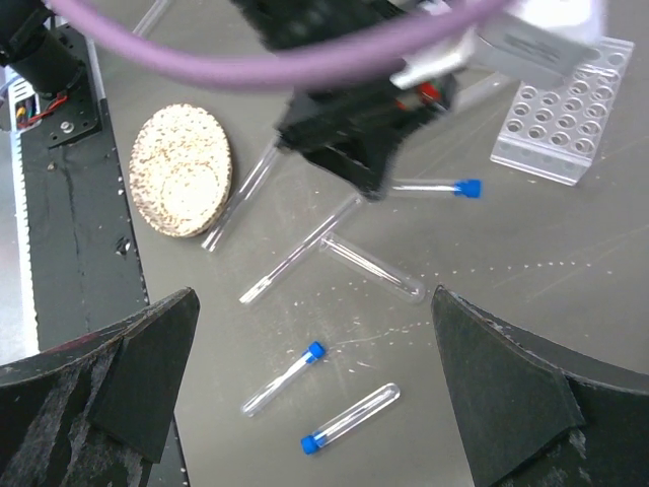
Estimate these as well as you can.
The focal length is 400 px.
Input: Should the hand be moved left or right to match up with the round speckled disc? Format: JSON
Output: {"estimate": "left"}
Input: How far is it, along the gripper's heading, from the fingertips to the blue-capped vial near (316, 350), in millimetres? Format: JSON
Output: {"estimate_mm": 66}
